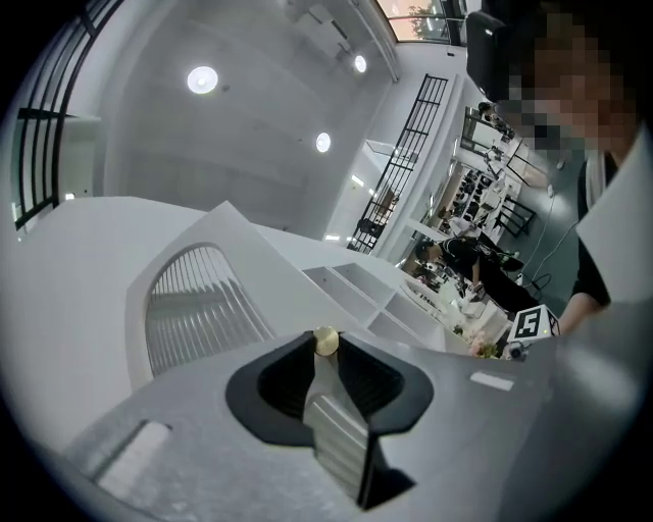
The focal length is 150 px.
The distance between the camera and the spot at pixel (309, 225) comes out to 19 feet.
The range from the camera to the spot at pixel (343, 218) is 20 feet.
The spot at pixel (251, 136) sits 10 feet from the camera.
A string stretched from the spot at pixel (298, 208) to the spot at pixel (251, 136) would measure 9 feet.
